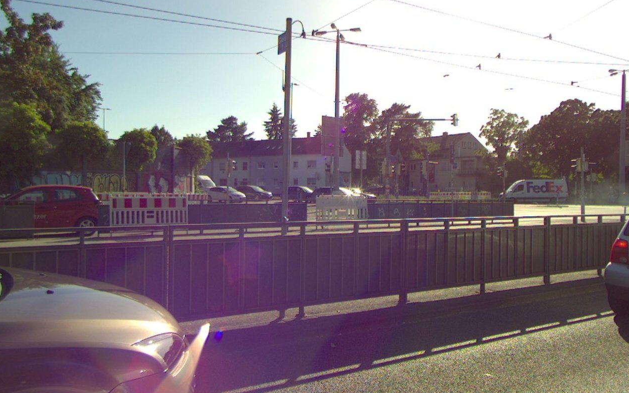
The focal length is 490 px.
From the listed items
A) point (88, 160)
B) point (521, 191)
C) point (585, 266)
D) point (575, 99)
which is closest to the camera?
point (585, 266)

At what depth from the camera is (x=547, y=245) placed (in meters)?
7.56

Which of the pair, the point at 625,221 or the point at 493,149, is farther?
the point at 493,149

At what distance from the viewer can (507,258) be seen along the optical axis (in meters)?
7.06

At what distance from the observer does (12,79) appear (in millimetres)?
23943

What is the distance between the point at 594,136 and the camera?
62.6 meters

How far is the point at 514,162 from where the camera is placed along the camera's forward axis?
6140 centimetres

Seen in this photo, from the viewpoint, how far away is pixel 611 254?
5.97 metres

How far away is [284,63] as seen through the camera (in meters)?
5.08

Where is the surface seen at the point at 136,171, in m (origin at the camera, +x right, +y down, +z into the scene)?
(-9.00, -1.22, 24.60)

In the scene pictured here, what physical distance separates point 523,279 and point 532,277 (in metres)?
0.24

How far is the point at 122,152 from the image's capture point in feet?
78.7

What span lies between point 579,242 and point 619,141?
49162 mm

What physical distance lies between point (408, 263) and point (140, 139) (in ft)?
67.4

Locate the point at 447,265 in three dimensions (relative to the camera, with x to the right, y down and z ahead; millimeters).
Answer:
(1689, 837, 6307)

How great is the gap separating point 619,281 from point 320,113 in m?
29.7

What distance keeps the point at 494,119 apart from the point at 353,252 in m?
76.1

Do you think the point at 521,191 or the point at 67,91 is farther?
the point at 521,191

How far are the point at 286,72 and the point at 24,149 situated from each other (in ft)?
62.7

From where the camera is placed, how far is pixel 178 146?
29.9 metres

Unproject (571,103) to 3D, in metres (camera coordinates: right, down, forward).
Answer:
(35.27, -12.28, 67.84)

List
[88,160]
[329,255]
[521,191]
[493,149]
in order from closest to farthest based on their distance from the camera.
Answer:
[329,255] → [88,160] → [521,191] → [493,149]
